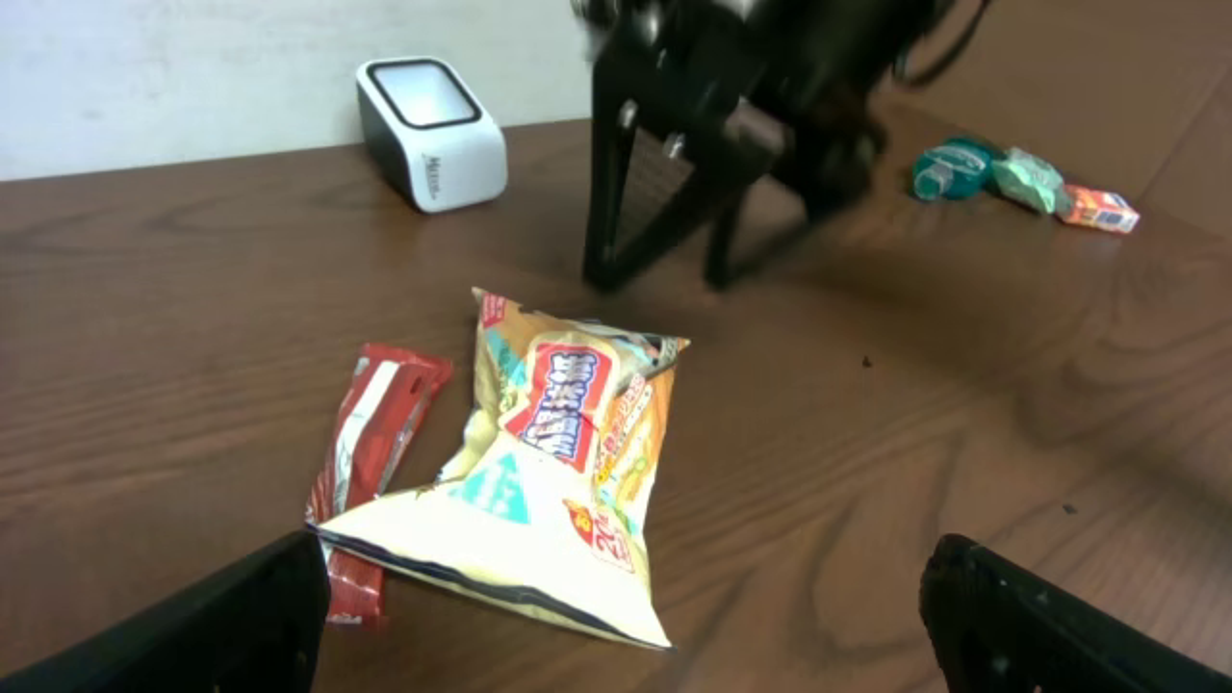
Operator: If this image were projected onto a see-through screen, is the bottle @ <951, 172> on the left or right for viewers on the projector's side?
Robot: right
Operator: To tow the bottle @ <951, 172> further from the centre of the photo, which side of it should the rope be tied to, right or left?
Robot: right
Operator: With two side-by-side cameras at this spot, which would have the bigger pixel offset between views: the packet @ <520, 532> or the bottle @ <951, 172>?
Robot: the packet
